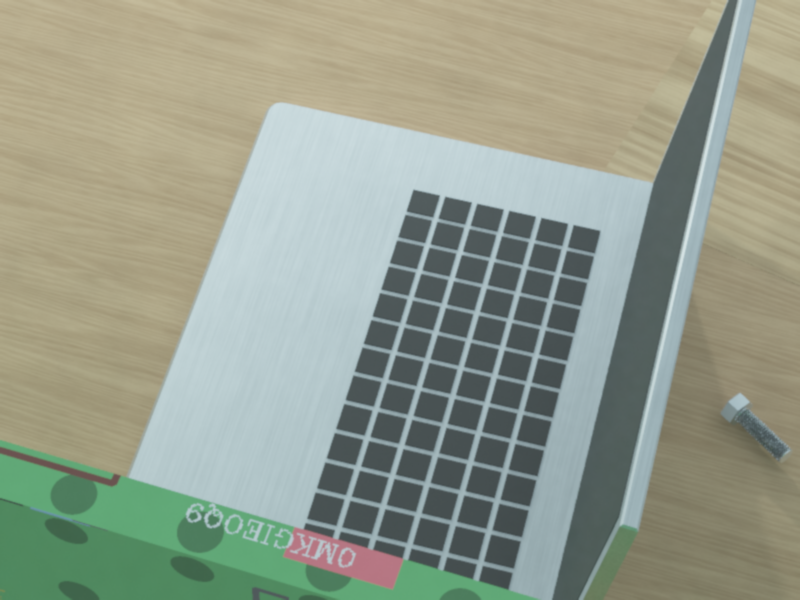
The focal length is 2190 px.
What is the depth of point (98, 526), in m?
0.697
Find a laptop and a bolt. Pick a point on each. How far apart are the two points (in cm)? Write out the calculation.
Laptop: pixel (444, 341), depth ≈ 120.8 cm
Bolt: pixel (755, 426), depth ≈ 118.3 cm
Gap in the image plane ≈ 17.4 cm
Depth gap = 120.8 − 118.3 = 2.5 cm
Straight-line distance = √(gap in the image plane² + depth gap²) = √(17.4² + 2.5²) = 17.6 cm
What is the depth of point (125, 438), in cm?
118.2
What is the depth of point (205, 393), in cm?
118.5
